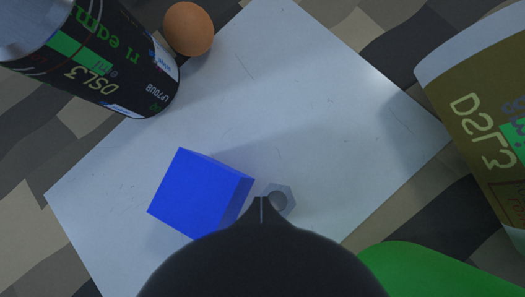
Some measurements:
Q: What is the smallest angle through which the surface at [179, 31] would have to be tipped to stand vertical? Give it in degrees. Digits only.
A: 52
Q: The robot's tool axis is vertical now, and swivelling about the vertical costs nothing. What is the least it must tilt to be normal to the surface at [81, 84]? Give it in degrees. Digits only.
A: 90
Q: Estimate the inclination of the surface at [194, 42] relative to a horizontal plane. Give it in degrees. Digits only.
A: 70
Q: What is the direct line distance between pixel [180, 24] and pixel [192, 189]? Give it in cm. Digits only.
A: 13.0
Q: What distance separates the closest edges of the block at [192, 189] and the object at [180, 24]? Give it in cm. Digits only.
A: 8.8
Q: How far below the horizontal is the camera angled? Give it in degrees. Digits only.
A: 77
